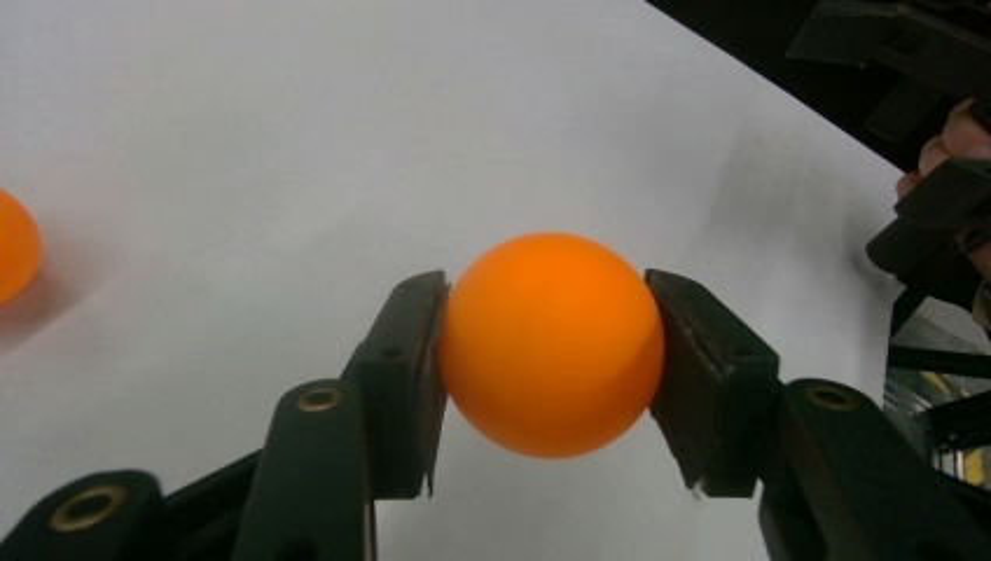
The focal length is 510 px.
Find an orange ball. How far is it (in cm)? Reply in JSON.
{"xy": [552, 335], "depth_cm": 6.6}
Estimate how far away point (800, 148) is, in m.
0.344
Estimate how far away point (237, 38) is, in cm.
23.7
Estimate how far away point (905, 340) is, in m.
1.241
